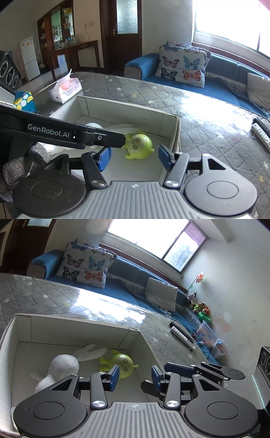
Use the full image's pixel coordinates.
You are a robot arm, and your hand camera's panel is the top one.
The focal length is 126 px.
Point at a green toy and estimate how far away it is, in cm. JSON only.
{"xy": [138, 146], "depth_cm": 22.4}
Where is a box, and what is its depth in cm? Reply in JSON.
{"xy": [128, 108], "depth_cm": 28.8}
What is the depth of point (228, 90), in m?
1.261
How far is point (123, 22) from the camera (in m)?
1.931
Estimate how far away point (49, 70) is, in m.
3.274
